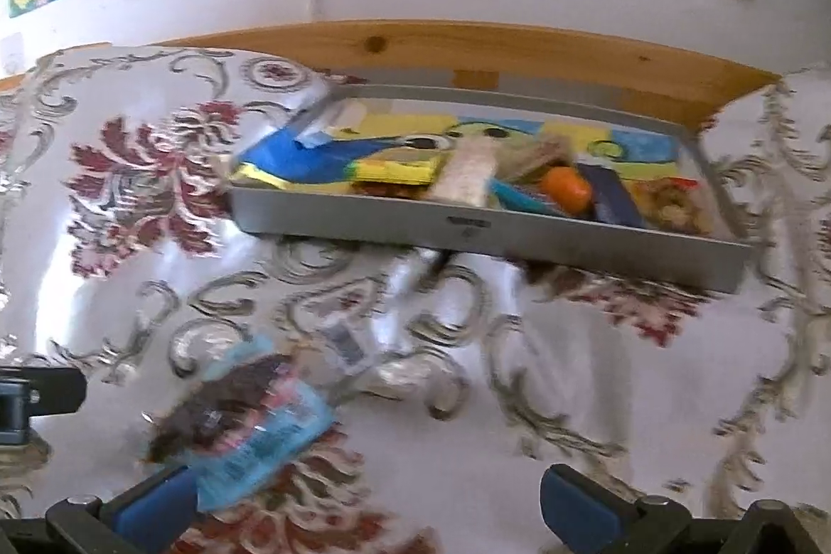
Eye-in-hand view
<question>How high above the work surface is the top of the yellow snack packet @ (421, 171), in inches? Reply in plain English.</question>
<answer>Its top is 3.7 inches up.</answer>
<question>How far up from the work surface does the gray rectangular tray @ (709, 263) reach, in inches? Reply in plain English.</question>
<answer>I'd say 3.1 inches.</answer>
